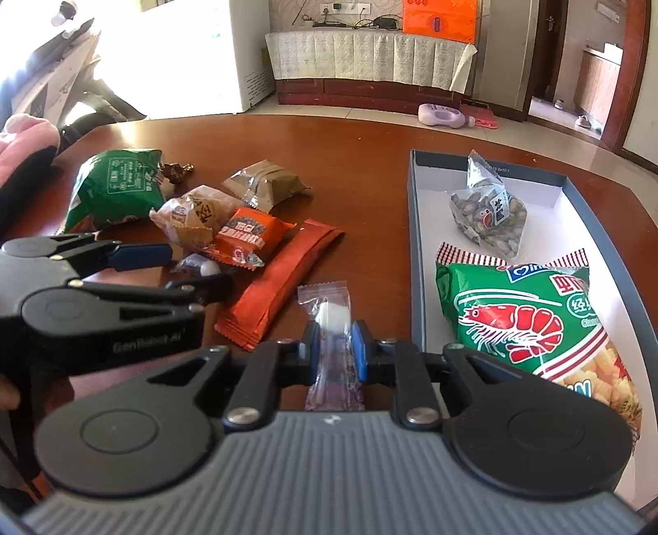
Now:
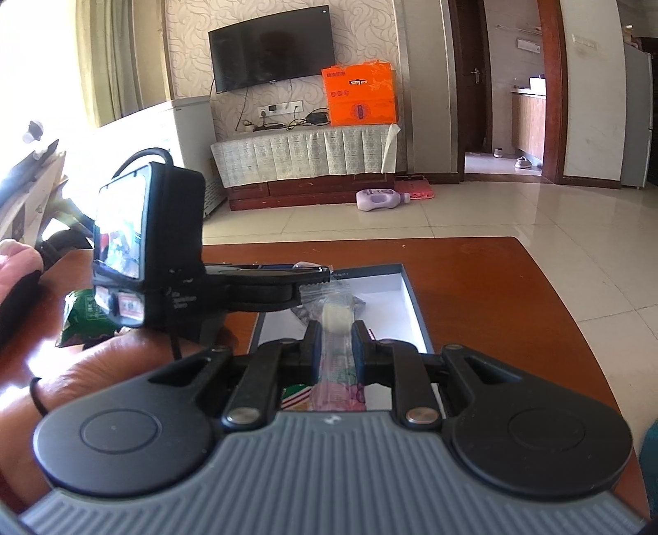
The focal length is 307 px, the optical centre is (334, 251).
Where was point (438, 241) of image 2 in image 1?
[566, 166]
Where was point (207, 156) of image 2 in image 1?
[259, 46]
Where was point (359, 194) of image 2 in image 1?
[422, 106]
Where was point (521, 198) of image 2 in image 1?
[577, 154]
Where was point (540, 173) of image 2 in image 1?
[600, 137]
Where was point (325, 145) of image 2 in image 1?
[394, 50]
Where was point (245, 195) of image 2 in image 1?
[297, 89]
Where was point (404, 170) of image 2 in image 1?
[469, 95]
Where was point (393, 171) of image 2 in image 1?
[462, 91]
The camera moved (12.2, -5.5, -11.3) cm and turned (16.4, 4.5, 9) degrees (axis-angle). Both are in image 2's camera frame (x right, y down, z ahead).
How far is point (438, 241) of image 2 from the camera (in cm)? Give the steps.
Match in image 1: (566, 166)
Lens distortion: too large to triangulate
Estimated depth ~ 51.8 cm
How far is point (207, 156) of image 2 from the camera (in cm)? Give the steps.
Match in image 1: (259, 46)
Lens distortion: too large to triangulate
Estimated depth ~ 208.7 cm
